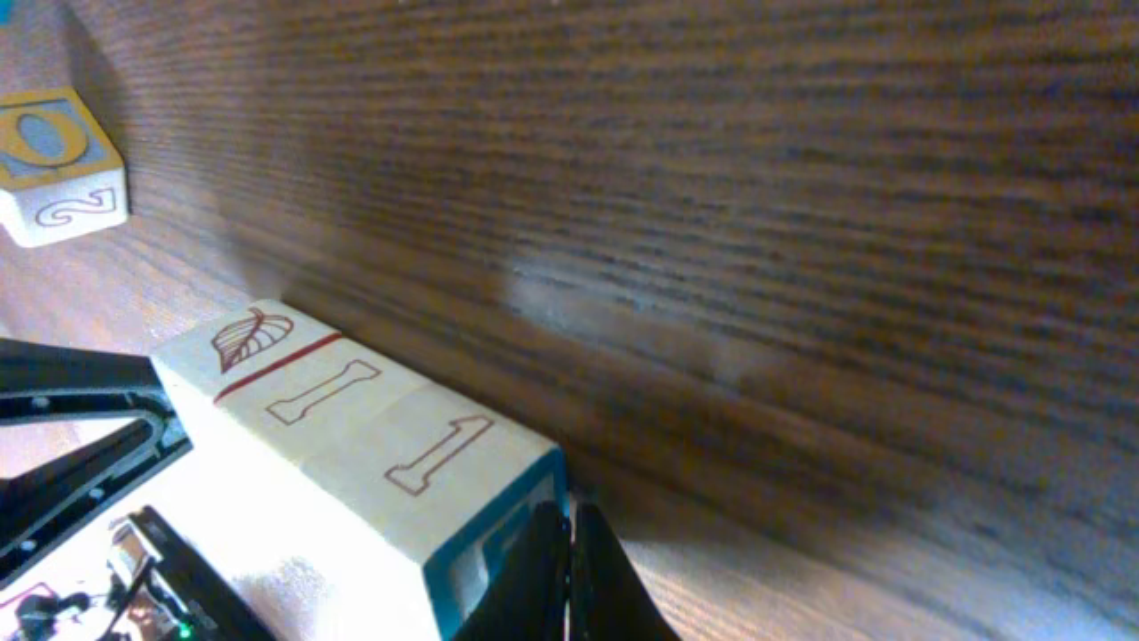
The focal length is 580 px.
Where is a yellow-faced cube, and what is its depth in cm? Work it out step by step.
Location: (61, 161)
Opposite edges: (52, 89), (66, 238)
Size in pixels = √((66 − 52)² + (238 − 89)²) = 150 px
Physical size ≈ 4.4 cm
Distance from the camera = focal length × physical size ÷ size in pixels = 580 × 4.4 ÷ 150 = 17.0 cm
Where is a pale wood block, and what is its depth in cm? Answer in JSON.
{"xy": [317, 417], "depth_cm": 10.2}
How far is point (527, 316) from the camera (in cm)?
8.8
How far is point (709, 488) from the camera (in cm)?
7.9
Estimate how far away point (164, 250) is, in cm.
18.9
